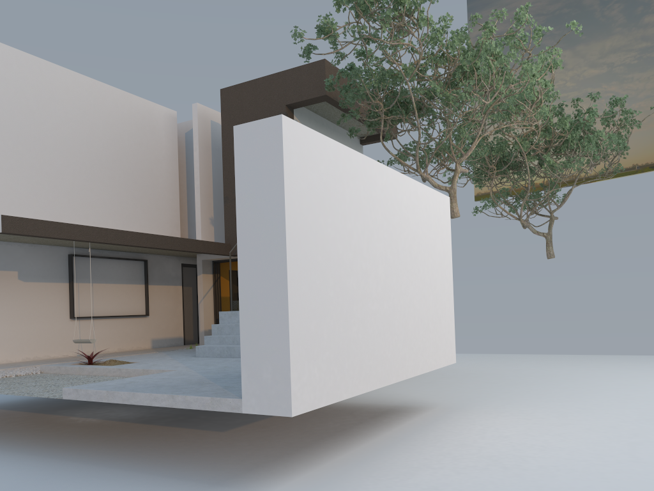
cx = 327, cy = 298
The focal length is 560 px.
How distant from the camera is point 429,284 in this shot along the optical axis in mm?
7177

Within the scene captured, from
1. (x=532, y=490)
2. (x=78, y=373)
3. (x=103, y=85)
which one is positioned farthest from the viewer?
(x=103, y=85)

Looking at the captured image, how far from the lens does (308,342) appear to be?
4.61 m

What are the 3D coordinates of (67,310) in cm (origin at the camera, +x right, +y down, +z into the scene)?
(-515, 23, 1118)

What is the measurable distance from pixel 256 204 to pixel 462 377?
7.89 metres

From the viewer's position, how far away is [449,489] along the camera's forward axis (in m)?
4.49

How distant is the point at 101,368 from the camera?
7919mm

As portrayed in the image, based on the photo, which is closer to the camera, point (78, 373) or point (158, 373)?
point (158, 373)

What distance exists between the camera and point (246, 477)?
4.99 m

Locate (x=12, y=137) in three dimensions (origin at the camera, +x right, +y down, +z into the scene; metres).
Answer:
(-5.77, -2.95, 10.35)

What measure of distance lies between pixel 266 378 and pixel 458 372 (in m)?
8.45

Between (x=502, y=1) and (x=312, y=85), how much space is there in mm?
14038

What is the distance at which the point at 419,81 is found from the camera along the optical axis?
30.8 feet

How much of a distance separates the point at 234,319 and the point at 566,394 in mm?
5482

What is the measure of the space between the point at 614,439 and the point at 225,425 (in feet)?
14.9

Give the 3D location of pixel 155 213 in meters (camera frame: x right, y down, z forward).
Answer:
(-4.04, -2.00, 13.28)

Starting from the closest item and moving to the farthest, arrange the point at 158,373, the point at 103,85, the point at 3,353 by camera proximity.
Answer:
1. the point at 158,373
2. the point at 3,353
3. the point at 103,85

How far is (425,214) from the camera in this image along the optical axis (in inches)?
281

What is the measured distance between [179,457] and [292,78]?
8.62 metres

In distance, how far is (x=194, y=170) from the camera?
13.5m

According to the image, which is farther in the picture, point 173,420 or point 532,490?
point 173,420

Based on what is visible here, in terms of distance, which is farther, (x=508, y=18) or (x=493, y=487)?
(x=508, y=18)

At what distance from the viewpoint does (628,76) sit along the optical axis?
18.5 m
